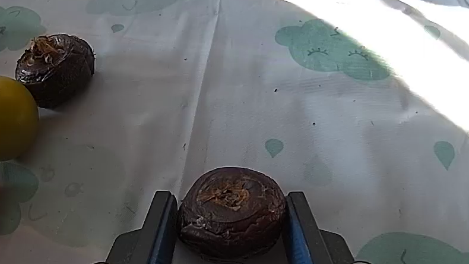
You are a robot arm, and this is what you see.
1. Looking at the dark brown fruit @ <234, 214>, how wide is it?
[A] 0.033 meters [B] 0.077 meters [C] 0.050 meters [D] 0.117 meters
A
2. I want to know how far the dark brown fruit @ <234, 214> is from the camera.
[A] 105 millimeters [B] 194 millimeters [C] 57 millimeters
A
